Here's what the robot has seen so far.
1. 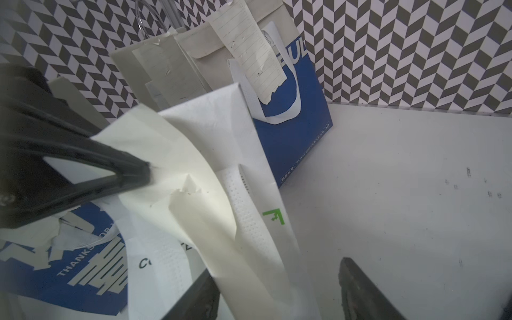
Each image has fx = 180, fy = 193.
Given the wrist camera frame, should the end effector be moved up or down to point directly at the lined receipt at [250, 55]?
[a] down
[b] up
[b] up
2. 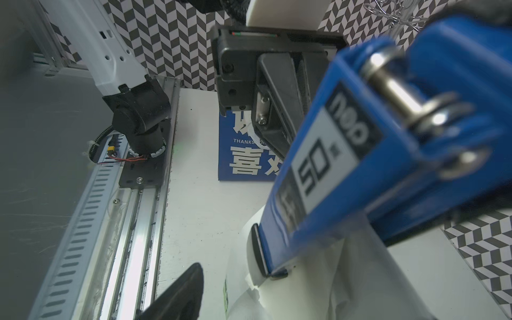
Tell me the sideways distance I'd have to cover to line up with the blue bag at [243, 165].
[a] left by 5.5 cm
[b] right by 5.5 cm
[a] left by 5.5 cm
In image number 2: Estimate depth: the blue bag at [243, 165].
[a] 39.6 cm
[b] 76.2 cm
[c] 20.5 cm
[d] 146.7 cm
[a] 39.6 cm
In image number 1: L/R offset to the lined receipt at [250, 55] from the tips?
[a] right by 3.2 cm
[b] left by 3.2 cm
[b] left by 3.2 cm
